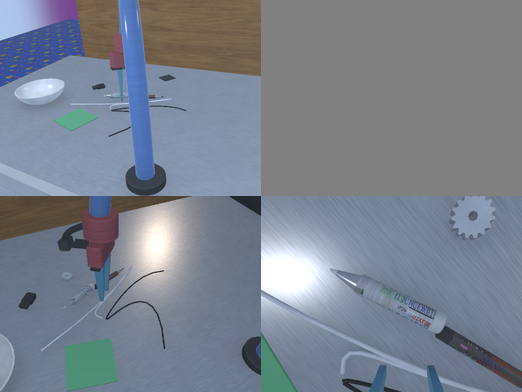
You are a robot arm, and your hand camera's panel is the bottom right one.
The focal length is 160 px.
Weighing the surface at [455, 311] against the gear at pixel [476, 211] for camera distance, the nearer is the gear at pixel [476, 211].
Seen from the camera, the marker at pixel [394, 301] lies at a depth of 12.3 centimetres.
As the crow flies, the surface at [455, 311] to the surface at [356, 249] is 10.1 centimetres.
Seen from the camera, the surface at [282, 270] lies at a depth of 15.7 centimetres.
